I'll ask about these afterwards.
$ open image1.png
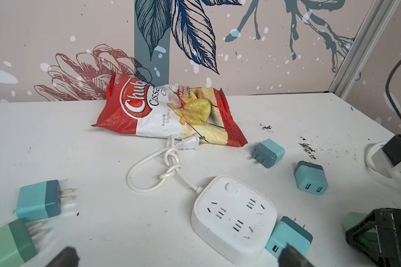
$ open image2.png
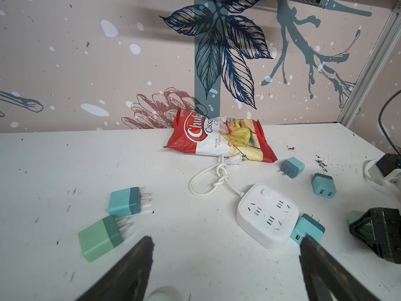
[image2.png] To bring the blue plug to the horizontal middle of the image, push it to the left.
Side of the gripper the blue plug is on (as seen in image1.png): right
